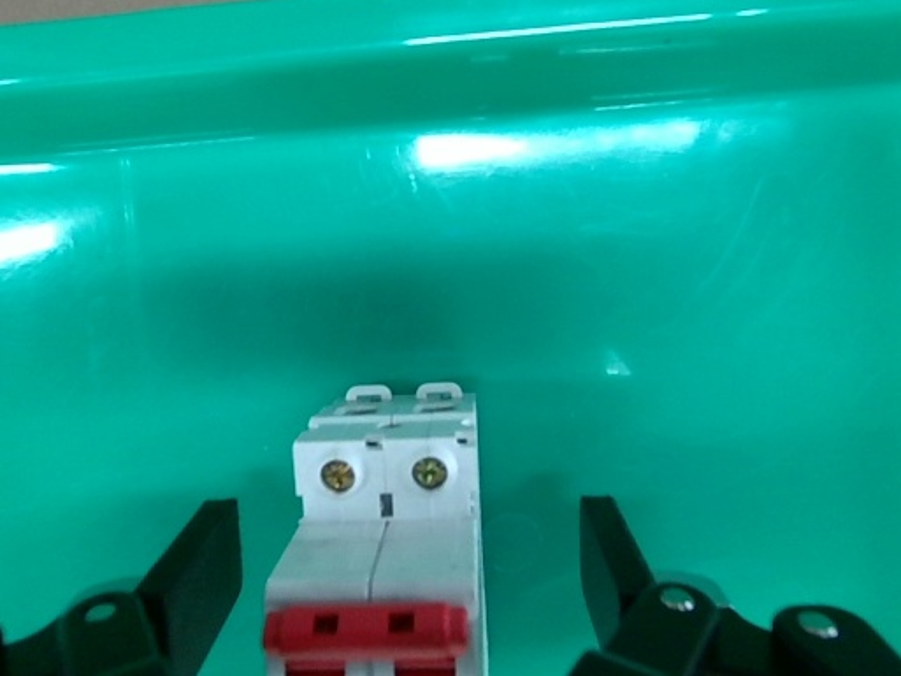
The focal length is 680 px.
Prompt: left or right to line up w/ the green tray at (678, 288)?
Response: Right.

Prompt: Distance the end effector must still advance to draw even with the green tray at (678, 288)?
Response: 1.0cm.

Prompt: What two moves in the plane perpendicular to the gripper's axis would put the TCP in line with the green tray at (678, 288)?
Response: Right 6.7cm, up 5.5cm.

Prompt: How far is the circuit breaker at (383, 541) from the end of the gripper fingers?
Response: 3.9cm.

